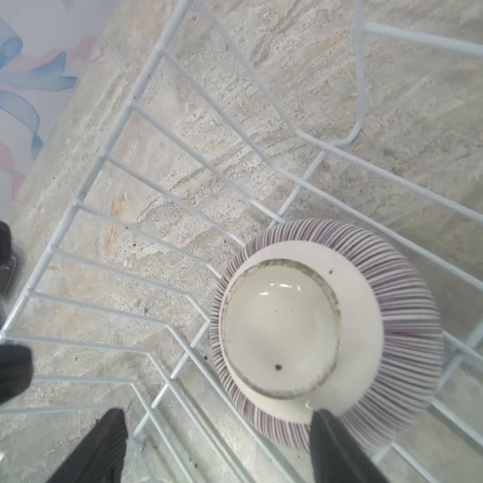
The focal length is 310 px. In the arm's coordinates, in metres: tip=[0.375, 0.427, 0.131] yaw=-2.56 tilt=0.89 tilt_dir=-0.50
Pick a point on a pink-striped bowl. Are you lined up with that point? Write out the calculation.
Pink-striped bowl: pixel (399, 393)
Spot straight below the gripper: (257, 407)
Offset right in the picture: about 0.051 m
Offset up in the picture: about 0.007 m
Picture right, in the arm's axes = (cos(yaw), sin(yaw)) = (cos(-2.56), sin(-2.56)) = (-0.836, -0.549)
Picture up, in the arm's axes = (-sin(yaw), cos(yaw)) = (0.549, -0.836)
Move = offset right * picture right + offset up * picture up = 0.051 * (-0.836, -0.549) + 0.007 * (0.549, -0.836) = (-0.039, -0.034) m
Goal = tip + move = (0.375, 0.427) + (-0.039, -0.034) = (0.336, 0.393) m
Distance to move = sqrt((-0.039)^2 + (-0.034)^2) = 0.052 m
Lined up (within 0.02 m)? 0.052 >= 0.02, so no
